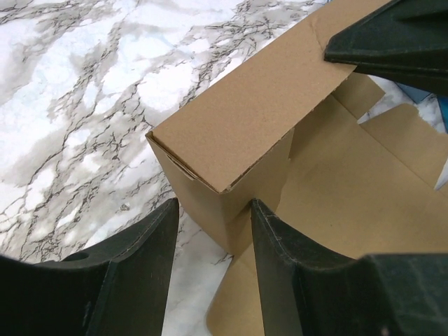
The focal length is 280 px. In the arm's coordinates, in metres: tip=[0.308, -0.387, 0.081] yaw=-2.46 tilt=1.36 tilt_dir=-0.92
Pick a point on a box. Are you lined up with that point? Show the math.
Box: at (273, 134)
Spot straight below the gripper: (214, 205)
Offset right in the picture ≈ 0.023 m
Offset up in the picture ≈ 0.022 m
Picture right, in the arm's axes = (cos(yaw), sin(yaw)) = (cos(-2.46), sin(-2.46)) = (-0.777, -0.630)
Picture up, in the arm's axes = (-sin(yaw), cos(yaw)) = (0.630, -0.777)
Move = offset right · picture right + offset up · picture up = 0.023 · (-0.777, -0.630) + 0.022 · (0.630, -0.777) = (-0.004, -0.032) m
Target = tip + move = (0.308, -0.387) + (-0.004, -0.032) = (0.304, -0.419) m
Length of the move = √((-0.004)² + (-0.032)²) = 0.032 m
Lined up (within 0.02 m)? 0.032 ≥ 0.02, so no
